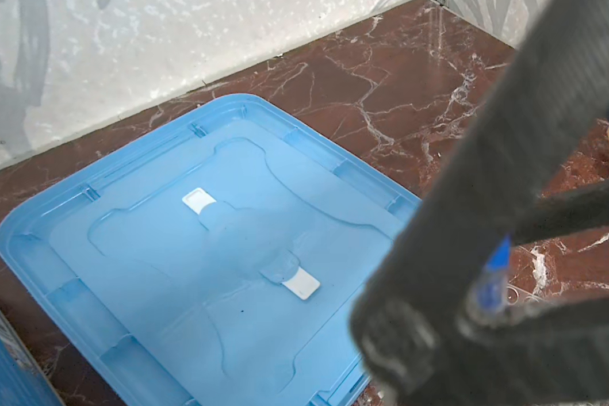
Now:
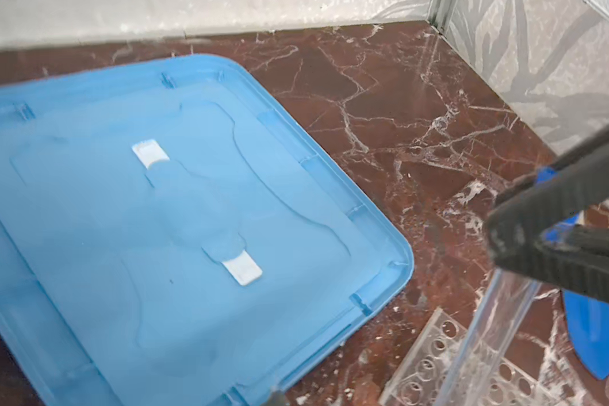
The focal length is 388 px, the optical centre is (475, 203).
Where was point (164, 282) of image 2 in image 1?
[236, 313]
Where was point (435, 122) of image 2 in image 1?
[454, 95]
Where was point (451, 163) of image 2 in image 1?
hidden
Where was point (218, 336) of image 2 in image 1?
[293, 351]
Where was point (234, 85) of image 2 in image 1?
[257, 116]
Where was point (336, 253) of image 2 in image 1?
[384, 248]
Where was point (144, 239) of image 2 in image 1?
[211, 279]
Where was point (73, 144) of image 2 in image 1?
[134, 210]
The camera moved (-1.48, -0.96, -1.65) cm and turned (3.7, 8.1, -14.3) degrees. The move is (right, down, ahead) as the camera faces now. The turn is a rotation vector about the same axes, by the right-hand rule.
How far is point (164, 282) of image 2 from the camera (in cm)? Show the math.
Same point in image 1: (236, 313)
Lens distortion: small, but non-square pixels can throw off triangulation
Estimated depth ≈ 29.1 cm
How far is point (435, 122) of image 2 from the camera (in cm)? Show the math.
Same point in image 1: (454, 95)
Lens distortion: small, but non-square pixels can throw off triangulation
Estimated depth ≈ 53.5 cm
